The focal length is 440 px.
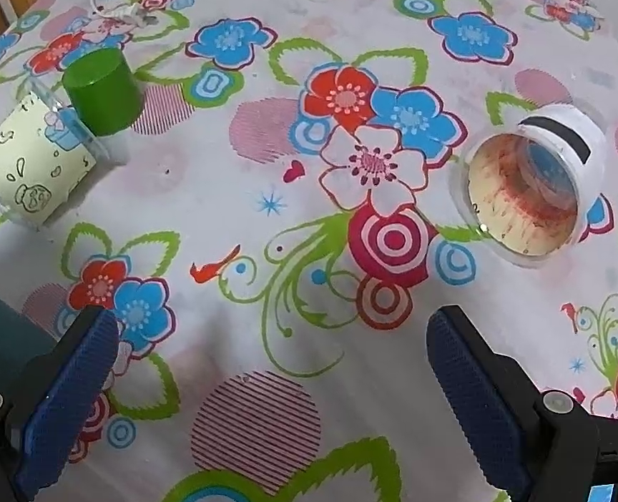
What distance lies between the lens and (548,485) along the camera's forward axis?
5.7 centimetres

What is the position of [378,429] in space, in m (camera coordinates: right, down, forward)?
(0.032, 0.081, 0.188)

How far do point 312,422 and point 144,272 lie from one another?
120 mm

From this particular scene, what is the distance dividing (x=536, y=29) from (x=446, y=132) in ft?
0.660

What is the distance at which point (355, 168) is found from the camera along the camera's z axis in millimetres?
261

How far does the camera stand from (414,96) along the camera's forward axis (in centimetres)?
29.6

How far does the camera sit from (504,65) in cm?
31.6

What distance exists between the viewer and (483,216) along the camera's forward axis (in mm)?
236

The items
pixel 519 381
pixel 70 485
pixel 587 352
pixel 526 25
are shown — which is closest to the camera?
pixel 519 381

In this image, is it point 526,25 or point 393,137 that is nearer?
point 393,137

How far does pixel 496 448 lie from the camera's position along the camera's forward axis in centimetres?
7.7

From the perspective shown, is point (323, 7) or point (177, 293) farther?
point (323, 7)

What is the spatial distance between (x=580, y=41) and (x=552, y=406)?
1.371 ft

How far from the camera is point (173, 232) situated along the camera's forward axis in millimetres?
244

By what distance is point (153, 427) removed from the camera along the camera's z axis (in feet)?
0.618

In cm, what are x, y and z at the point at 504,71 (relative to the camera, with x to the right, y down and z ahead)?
(16.3, -14.0, 31.3)

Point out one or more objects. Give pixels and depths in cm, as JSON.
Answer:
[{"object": "green cup", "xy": [101, 91], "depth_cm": 25.8}]

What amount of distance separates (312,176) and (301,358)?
0.110m
